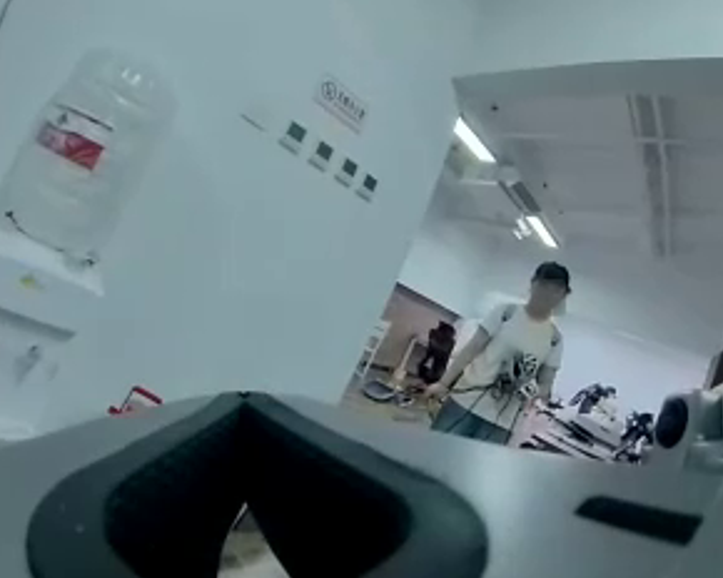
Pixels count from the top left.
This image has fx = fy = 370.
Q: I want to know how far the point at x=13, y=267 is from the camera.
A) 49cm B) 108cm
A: A
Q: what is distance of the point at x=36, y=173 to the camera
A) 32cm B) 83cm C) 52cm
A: C
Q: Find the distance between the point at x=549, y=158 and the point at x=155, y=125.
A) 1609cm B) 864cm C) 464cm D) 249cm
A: C
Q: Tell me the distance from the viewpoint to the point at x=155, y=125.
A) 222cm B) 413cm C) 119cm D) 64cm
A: D
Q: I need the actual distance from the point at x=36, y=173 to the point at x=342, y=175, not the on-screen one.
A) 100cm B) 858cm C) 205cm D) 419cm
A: A
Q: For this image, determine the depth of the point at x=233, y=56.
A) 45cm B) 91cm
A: B
